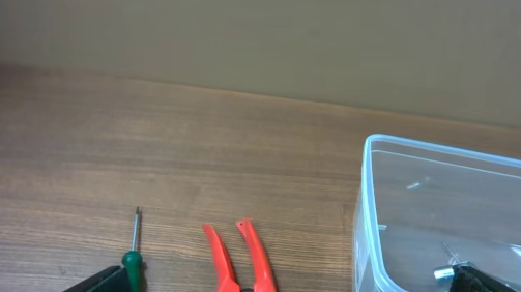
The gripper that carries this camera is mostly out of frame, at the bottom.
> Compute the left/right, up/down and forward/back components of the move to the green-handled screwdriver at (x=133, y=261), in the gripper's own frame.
left 13.2 cm, down 12.1 cm and forward 14.1 cm
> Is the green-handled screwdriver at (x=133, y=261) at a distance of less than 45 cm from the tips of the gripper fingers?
yep
